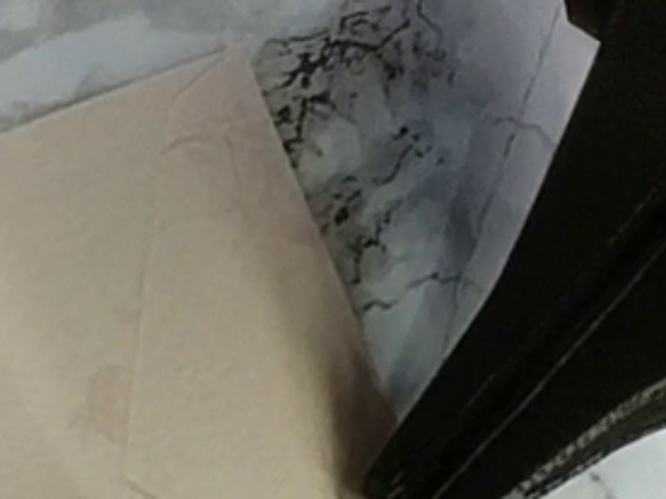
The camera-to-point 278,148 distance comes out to 11.5 cm.
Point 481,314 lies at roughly 9.9 cm from the camera.
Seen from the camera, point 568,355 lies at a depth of 9.3 cm.
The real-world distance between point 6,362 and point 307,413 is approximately 4.3 cm.
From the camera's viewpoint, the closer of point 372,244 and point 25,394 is point 25,394.
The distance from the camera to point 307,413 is 11.1 cm.
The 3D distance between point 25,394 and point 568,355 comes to 6.3 cm.
